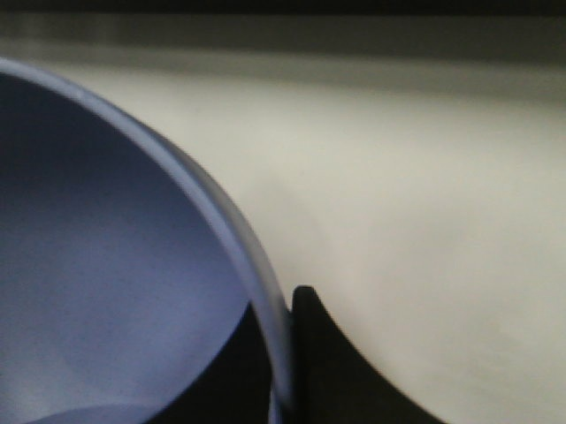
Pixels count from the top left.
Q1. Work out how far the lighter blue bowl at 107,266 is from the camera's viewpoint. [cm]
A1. The depth is 16.9 cm.

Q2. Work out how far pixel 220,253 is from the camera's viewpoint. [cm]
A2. The depth is 15.1 cm.

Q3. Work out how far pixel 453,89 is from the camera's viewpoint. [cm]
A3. The depth is 30.1 cm.

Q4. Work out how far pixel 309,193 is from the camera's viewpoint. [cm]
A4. The depth is 37.9 cm.

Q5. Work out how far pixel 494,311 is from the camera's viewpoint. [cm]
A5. The depth is 33.5 cm.

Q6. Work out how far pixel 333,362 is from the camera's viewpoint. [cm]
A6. The depth is 7.8 cm.

